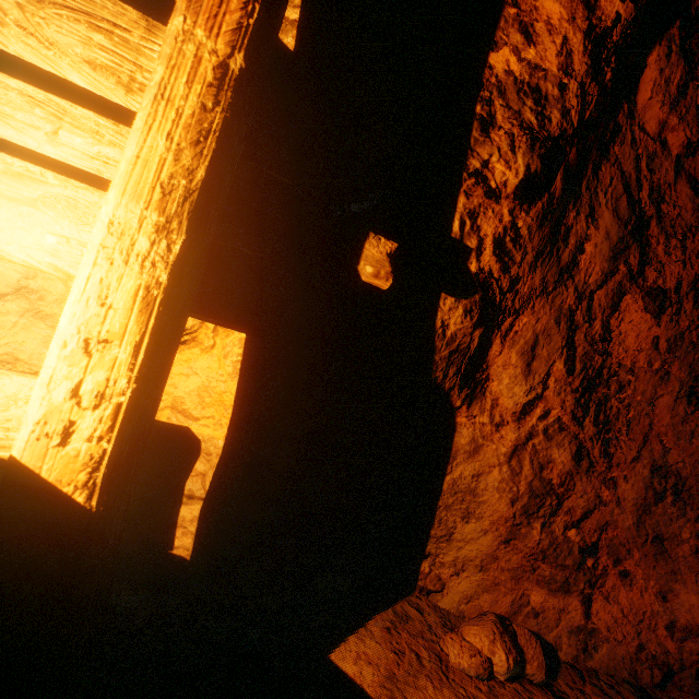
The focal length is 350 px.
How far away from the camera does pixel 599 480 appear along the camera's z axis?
221cm

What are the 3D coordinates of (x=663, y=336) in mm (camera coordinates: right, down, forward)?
(1946, -78, 2166)

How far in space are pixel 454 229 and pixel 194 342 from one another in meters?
1.27

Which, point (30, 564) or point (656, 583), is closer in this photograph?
point (30, 564)

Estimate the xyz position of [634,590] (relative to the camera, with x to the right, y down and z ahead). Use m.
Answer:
(1.78, 1.51, 2.19)

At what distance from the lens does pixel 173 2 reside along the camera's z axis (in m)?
1.12

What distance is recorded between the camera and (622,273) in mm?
2074

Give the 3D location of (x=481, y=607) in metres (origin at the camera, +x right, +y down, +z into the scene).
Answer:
(0.81, 1.59, 2.15)

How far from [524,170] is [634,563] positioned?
247cm

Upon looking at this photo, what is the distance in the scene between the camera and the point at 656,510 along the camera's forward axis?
7.39ft

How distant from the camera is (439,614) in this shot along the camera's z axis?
2.11 m

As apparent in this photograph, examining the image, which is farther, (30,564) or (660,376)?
(660,376)

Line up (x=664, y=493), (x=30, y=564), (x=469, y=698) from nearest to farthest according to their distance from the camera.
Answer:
(x=30, y=564) < (x=469, y=698) < (x=664, y=493)

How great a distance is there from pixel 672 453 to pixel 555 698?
161 centimetres

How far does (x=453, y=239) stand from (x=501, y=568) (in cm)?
197

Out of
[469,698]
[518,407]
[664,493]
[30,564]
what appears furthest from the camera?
[664,493]

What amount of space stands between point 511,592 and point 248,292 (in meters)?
2.36

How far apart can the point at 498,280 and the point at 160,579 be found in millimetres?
2144

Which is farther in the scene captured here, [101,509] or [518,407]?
[518,407]

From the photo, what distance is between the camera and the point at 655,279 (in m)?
2.09

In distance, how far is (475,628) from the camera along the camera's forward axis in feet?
6.14

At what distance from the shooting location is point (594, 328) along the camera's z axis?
2.10m

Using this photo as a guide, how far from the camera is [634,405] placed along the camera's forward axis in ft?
7.36
